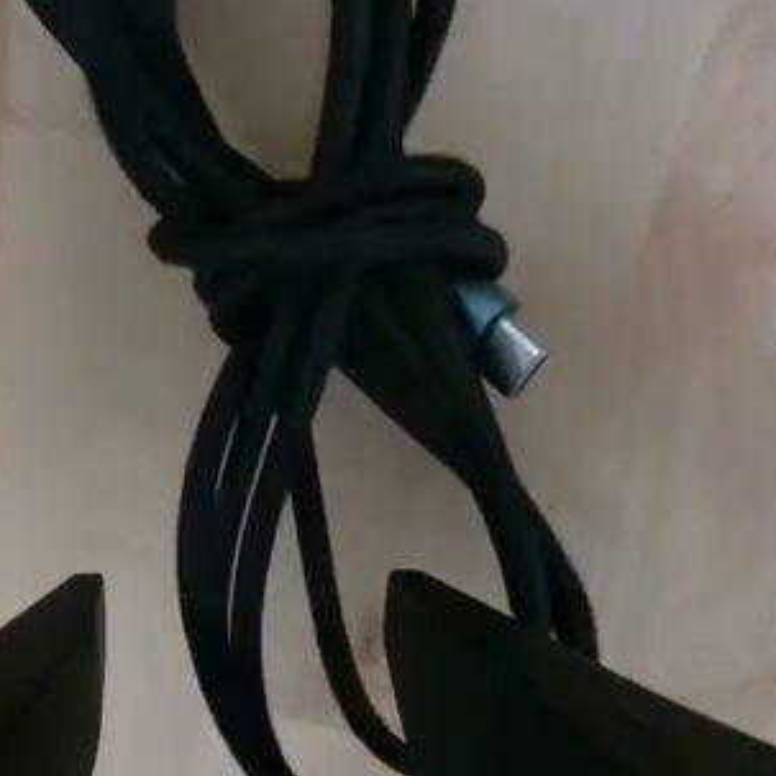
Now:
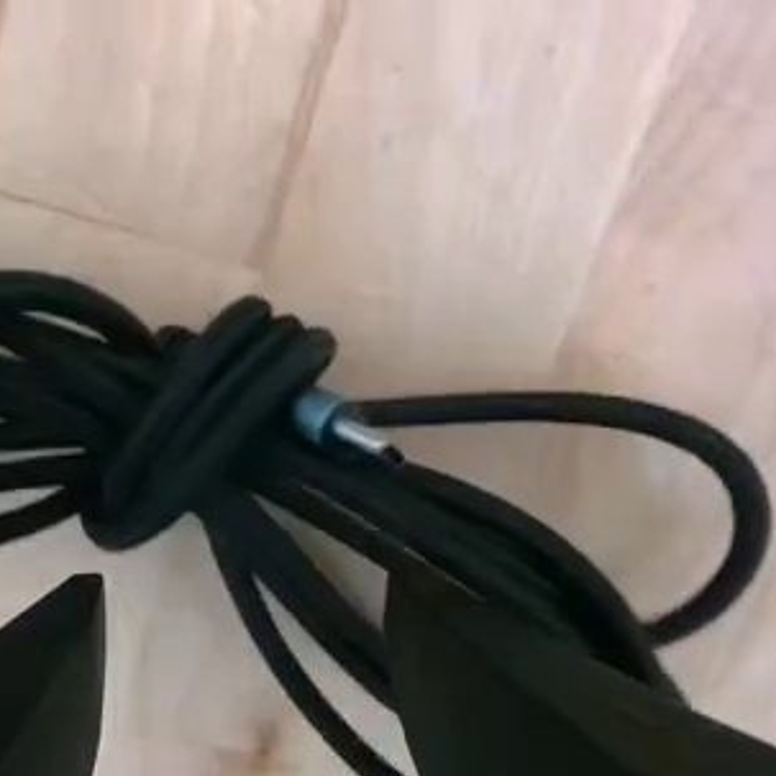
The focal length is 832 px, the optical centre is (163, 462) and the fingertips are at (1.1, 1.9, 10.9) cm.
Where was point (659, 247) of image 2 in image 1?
[770, 67]
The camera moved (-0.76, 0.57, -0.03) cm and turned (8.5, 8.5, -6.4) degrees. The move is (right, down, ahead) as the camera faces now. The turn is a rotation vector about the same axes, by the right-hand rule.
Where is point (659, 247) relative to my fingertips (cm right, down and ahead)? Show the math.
Match in image 1: (770, 67)
Lens distortion: small
Corrected for the turn = (770, 67) rotated by (-8.5, -8.5, 6.4) degrees = (603, 289)
Shift in x = 603 - 659 = -56 px
Pixels from centre = 603 - 163 = 440 px
Depth = (focal length * move right - pixels from centre * move ahead) / shift = (832 * (-0.76) - 440 * (-0.03)) / (-56) = (-632.32 - (-13.2)) / (-56) = -619.12 / (-56) = 11.1 cm
Right of the camera = (x - centre x) * depth / focal length = (659 - 163) * 11.1 / 832 = 6.6 cm
Down from the camera = (y - centre y) * depth / focal length = (247 - 462) * 11.1 / 832 = -2.9 cm
From the fingertips = (right, down, depth) - fingertips = (6.6, -2.9, 11.1) - (1.1, 1.9, 10.9) = (5.5, -4.8, 0.2) cm
Is that point where the fingertips would close? no
